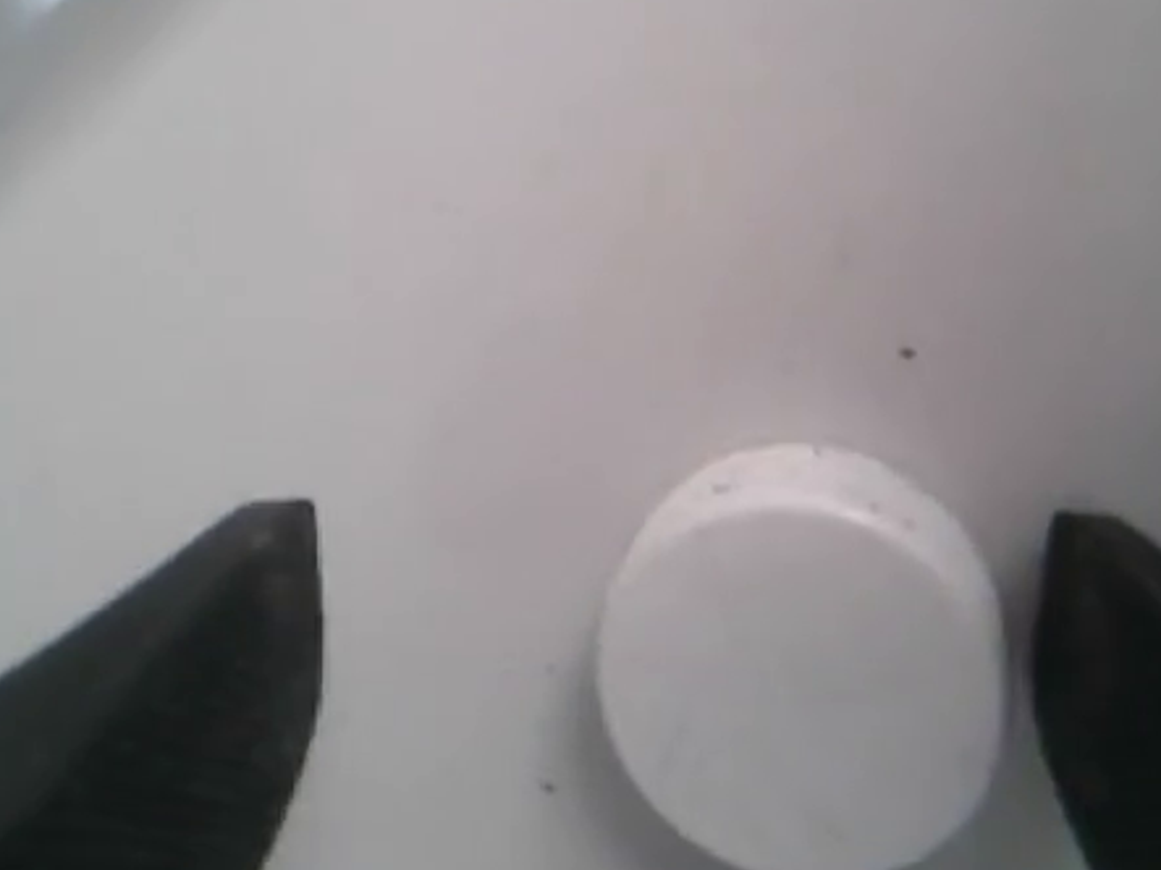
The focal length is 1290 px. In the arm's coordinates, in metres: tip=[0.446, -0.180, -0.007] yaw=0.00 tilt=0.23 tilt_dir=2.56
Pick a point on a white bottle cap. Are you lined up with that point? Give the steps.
White bottle cap: at (798, 666)
Where the gripper would land: (711, 569)
Offset right in the image: about 0.008 m
Offset up in the image: about -0.010 m
Image right, in the arm's axes = (cos(yaw), sin(yaw)) = (cos(0.00), sin(0.00)) = (1.000, 0.000)
Image up, in the arm's axes = (-sin(yaw), cos(yaw)) = (0.000, 1.000)
Move = offset right * image right + offset up * image up = 0.008 * (1.000, 0.000) + (-0.010) * (0.000, 1.000) = (0.008, -0.010) m
New position = tip + move = (0.446, -0.180) + (0.008, -0.010) = (0.454, -0.190) m
Length of the move = sqrt(0.008^2 + (-0.010)^2) = 0.013 m
Lined up (within 0.02 m)? 0.013 < 0.02, so yes
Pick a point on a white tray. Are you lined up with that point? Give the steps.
White tray: at (638, 82)
Where the gripper would land: (711, 569)
Offset right in the image: about -0.011 m
Offset up in the image: about 0.046 m
Image right, in the arm's axes = (cos(yaw), sin(yaw)) = (cos(0.00), sin(0.00)) = (1.000, 0.000)
Image up, in the arm's axes = (-sin(yaw), cos(yaw)) = (0.000, 1.000)
Move = offset right * image right + offset up * image up = -0.011 * (1.000, 0.000) + 0.046 * (0.000, 1.000) = (-0.011, 0.046) m
New position = tip + move = (0.446, -0.180) + (-0.011, 0.046) = (0.435, -0.134) m
Length of the move = sqrt((-0.011)^2 + 0.046^2) = 0.047 m
Lined up (within 0.02 m)? 0.047 >= 0.02, so no
